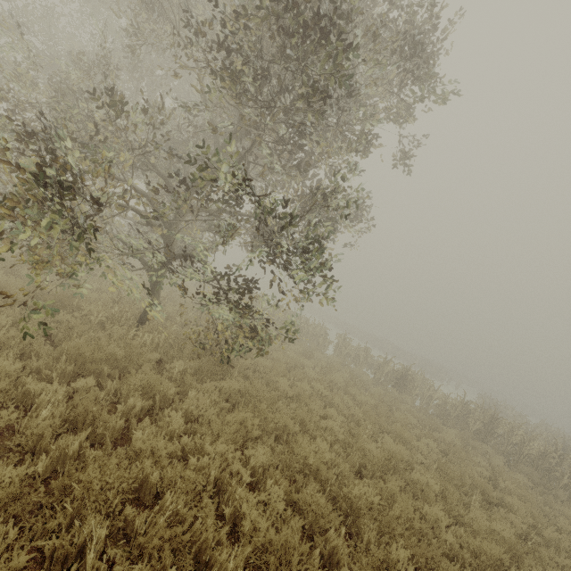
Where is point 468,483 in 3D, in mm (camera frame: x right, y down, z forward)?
(4736, 5105, 7375)

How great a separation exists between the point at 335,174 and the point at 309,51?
1842mm

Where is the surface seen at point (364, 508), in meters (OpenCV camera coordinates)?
(1.24, 3.50, 4.48)

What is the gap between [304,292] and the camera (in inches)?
222

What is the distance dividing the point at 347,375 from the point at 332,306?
26.6 feet

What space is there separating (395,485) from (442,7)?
9.53 metres

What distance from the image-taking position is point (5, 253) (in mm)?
8359

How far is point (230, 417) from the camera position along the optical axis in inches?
201

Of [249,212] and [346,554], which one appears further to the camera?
[249,212]

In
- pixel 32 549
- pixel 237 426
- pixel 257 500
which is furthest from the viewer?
pixel 237 426

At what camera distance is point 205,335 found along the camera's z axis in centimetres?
672

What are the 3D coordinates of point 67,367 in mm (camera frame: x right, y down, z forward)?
(-3704, 1386, 4848)

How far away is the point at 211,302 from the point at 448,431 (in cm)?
1058

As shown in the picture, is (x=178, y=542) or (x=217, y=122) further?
(x=217, y=122)

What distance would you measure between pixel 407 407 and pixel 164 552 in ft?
40.0

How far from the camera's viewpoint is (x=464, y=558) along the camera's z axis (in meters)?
4.70

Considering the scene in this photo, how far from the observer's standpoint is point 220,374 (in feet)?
24.9

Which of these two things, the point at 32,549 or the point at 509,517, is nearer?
the point at 32,549

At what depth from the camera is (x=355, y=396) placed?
35.6 feet

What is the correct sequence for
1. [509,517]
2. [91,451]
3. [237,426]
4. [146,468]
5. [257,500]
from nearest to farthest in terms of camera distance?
[91,451] < [146,468] < [257,500] < [237,426] < [509,517]

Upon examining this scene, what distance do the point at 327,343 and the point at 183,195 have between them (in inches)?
539

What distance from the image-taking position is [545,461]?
35.8 feet

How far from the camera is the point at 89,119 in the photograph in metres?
7.08
